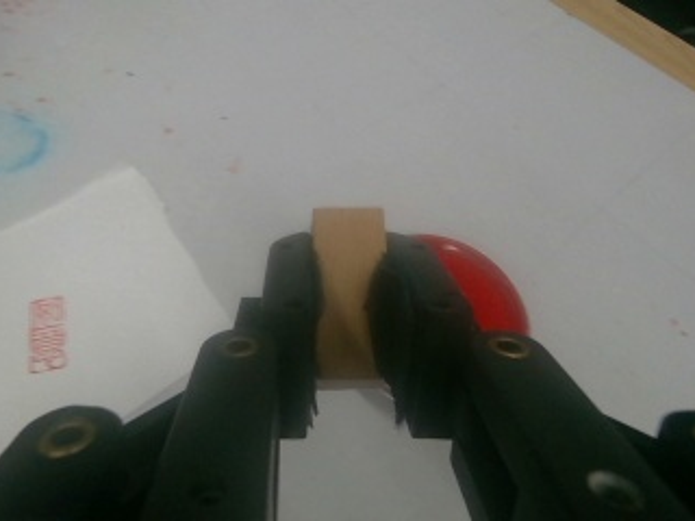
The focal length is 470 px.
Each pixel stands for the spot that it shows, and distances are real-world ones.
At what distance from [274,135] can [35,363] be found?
0.159 meters

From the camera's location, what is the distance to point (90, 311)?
188mm

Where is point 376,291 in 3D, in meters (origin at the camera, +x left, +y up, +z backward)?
(-0.006, -0.006, -0.095)

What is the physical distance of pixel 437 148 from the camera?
27.3 cm

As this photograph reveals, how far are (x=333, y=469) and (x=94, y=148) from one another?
19.2cm

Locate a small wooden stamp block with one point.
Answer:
(348, 255)

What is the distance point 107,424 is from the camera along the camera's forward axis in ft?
0.189

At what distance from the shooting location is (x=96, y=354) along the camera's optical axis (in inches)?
7.08

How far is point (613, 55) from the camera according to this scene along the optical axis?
1.164ft

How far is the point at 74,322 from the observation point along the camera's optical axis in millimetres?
185

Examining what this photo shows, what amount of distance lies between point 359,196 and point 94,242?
0.129m

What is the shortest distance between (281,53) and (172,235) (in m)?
0.149

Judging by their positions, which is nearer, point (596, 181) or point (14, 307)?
point (14, 307)

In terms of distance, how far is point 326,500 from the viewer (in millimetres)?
170

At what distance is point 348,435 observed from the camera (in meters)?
0.183

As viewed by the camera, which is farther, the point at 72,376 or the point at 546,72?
the point at 546,72

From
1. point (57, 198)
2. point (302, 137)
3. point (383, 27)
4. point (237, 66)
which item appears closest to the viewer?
point (57, 198)

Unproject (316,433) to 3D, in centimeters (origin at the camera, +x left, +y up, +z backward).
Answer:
(1.2, -6.7, -18.2)
